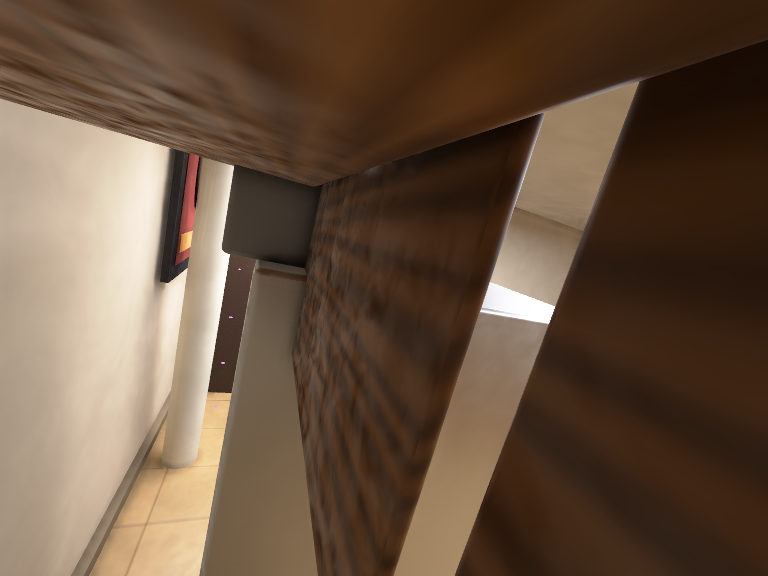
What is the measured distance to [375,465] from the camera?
0.146 metres

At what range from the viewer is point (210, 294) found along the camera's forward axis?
1.916 meters

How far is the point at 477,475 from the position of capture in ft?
2.302

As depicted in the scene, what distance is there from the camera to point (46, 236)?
85.2 centimetres

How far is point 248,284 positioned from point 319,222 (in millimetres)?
2675

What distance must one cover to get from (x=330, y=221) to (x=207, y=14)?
0.296 m

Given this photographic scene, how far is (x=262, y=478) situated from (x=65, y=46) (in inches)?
23.05

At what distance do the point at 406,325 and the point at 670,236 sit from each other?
99 millimetres

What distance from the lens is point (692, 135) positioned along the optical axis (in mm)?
54

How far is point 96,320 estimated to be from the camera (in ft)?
3.974

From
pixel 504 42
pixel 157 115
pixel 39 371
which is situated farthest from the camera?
pixel 39 371

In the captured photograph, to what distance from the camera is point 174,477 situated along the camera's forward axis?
2062 mm

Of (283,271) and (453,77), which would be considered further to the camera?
(283,271)

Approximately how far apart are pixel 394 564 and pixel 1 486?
1.368 m

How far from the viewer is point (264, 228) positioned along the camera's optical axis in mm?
464

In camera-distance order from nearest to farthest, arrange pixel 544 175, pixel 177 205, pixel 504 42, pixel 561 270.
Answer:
pixel 504 42, pixel 177 205, pixel 544 175, pixel 561 270

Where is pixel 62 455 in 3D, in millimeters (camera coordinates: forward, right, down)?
(1142, -1201, 626)

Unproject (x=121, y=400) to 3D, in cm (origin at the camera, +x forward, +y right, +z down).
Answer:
(162.6, -139.6, 59.8)

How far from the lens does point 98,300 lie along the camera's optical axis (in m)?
1.199

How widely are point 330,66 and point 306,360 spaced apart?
319mm

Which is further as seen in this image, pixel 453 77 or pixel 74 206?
pixel 74 206

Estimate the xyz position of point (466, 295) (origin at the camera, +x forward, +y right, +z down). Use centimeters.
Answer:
(10.6, 2.9, 0.3)
